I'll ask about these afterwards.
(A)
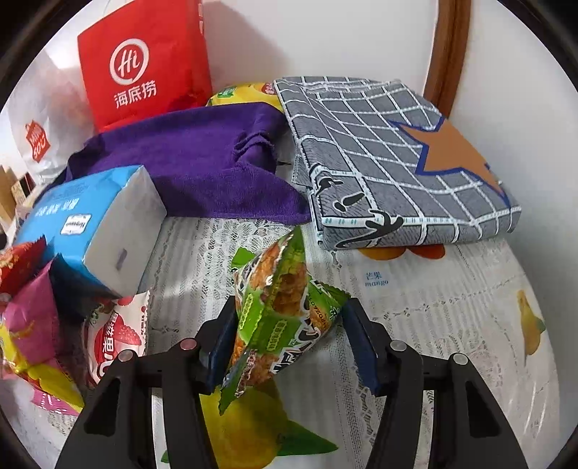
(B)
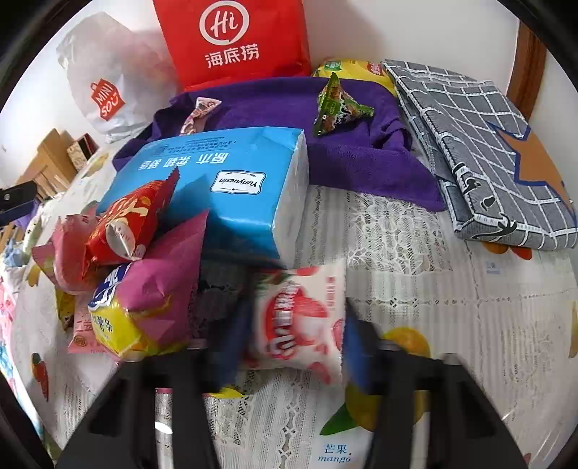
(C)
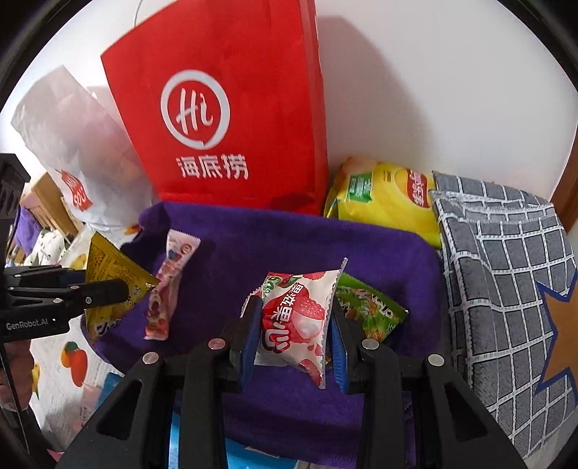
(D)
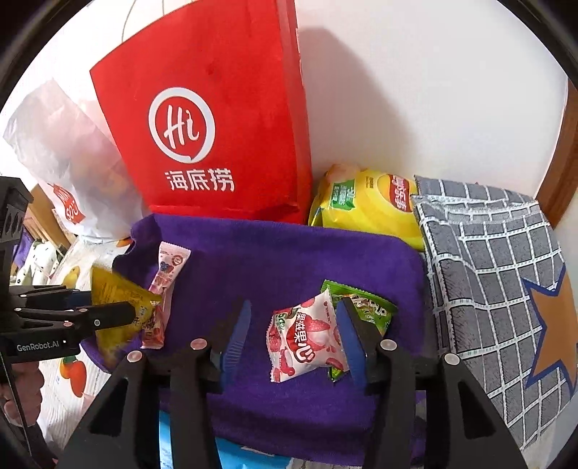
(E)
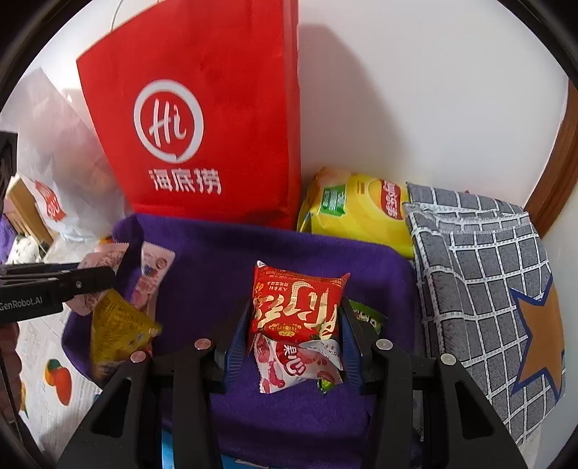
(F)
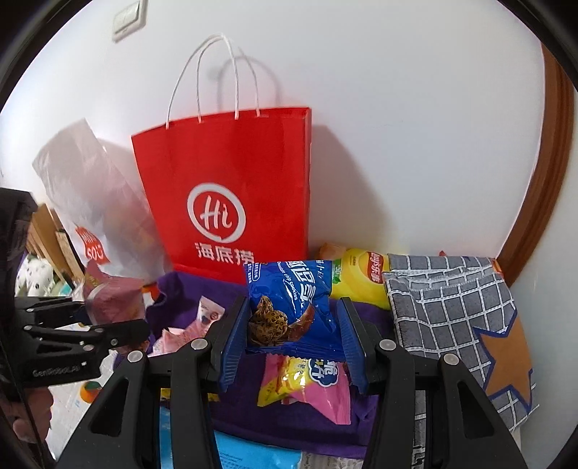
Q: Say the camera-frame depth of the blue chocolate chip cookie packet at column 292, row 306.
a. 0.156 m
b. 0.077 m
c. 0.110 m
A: c
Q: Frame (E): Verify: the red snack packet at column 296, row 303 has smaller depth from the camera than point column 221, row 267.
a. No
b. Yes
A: b
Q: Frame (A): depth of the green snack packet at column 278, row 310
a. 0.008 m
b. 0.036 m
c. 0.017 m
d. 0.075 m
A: d
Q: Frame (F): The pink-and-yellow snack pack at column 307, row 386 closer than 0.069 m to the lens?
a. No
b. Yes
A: a
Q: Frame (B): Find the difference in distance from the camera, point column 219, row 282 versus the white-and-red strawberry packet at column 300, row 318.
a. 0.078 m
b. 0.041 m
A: b
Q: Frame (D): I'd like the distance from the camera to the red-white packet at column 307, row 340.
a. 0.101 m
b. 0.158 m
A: b
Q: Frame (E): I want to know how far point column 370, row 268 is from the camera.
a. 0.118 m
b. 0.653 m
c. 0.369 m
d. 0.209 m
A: d
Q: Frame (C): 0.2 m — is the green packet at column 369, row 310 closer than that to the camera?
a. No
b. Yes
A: b
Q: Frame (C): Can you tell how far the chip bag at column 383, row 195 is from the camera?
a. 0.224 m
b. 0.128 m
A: a
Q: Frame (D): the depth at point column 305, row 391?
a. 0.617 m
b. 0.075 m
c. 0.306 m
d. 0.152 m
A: d
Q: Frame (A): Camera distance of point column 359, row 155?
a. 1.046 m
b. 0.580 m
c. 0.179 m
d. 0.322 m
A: c
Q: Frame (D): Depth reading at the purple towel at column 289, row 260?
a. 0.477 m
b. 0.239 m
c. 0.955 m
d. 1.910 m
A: b
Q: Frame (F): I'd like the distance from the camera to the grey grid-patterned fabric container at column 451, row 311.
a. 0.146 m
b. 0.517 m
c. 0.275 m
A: c
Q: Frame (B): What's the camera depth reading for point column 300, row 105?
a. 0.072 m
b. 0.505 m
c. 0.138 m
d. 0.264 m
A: d
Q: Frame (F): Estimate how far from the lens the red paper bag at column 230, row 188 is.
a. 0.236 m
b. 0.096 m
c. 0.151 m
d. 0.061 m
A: a
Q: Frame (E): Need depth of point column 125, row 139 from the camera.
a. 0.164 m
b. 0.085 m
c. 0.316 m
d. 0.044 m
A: a
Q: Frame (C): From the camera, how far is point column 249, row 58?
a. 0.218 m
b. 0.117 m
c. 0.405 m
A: b
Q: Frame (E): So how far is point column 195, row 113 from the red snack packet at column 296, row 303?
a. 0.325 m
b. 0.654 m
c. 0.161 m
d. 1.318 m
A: c
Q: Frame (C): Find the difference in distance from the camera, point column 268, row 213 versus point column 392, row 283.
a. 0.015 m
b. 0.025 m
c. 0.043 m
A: c
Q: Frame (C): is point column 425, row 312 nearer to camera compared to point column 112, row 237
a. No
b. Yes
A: b
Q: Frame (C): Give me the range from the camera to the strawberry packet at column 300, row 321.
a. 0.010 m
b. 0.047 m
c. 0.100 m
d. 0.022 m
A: c
